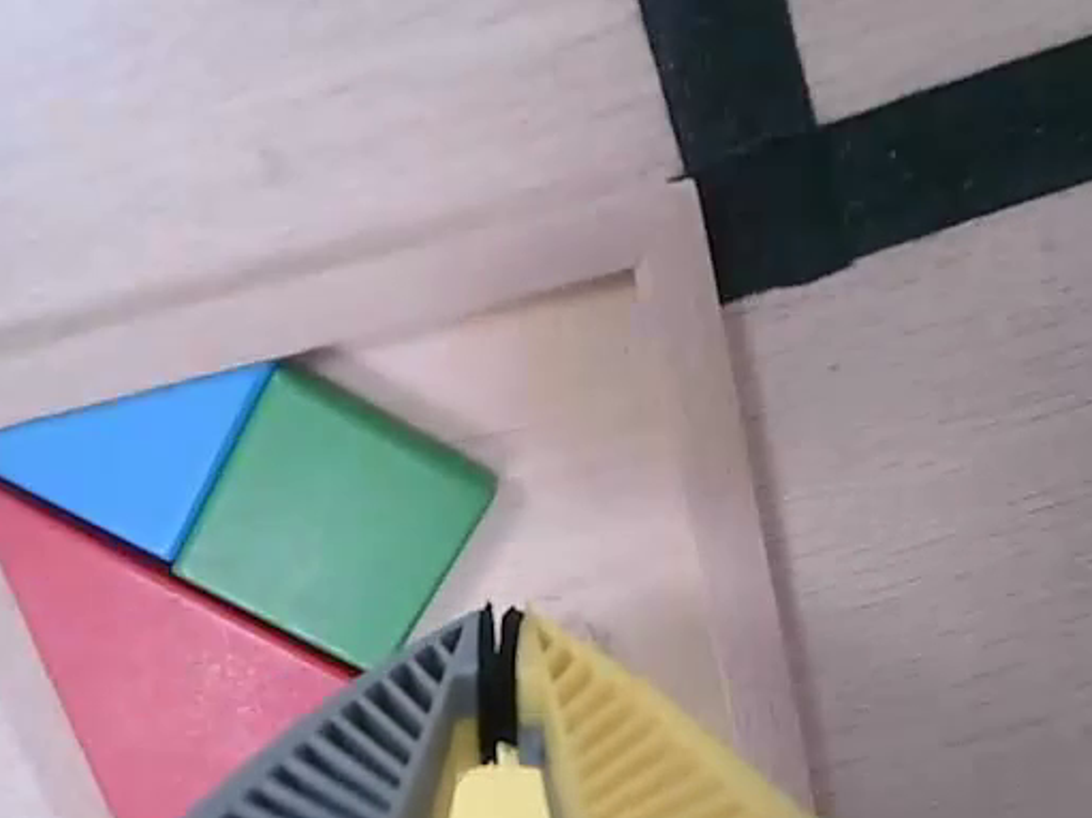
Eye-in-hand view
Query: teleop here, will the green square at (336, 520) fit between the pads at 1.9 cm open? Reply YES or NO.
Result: NO
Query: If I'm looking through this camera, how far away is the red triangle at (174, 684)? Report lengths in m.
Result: About 0.154 m from the camera.
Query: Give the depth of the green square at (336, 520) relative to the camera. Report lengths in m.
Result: Its depth is about 0.146 m.
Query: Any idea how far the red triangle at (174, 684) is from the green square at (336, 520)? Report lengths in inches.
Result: About 1.5 in, straight-line.
